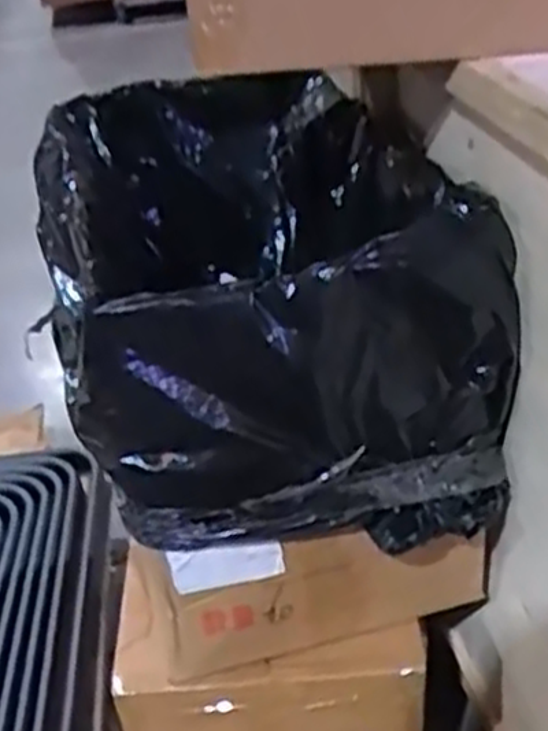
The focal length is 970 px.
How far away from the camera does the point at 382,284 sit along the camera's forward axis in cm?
75.6

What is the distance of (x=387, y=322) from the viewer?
77.8 centimetres

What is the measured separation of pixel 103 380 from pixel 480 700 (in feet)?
2.21

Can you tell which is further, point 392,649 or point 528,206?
point 392,649

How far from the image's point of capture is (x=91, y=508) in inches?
58.45

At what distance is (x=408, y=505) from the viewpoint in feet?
2.84

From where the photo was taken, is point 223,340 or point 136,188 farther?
point 136,188

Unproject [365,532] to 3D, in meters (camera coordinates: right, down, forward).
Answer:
(0.086, 0.157, 0.905)

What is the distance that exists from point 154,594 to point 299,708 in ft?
0.77

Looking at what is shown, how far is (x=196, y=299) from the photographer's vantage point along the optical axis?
0.72m

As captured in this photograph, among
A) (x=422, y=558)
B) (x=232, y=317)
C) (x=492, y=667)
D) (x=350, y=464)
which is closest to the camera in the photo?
(x=232, y=317)

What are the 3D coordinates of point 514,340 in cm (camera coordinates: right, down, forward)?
(20.0, -2.0, 81.0)

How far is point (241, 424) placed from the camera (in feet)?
2.61

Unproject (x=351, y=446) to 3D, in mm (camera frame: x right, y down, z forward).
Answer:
(66, 69, 829)

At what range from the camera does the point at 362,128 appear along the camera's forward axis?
1.05 meters

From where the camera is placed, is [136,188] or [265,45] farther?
[136,188]

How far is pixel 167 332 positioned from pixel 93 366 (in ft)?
0.23

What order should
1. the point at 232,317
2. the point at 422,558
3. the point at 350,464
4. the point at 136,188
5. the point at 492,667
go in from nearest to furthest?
1. the point at 232,317
2. the point at 350,464
3. the point at 422,558
4. the point at 492,667
5. the point at 136,188

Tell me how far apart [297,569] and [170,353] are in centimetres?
27.4

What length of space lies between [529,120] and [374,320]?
185 millimetres

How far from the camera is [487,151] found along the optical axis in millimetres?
853

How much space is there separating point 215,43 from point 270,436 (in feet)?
1.03

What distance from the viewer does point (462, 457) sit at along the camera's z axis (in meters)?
0.87
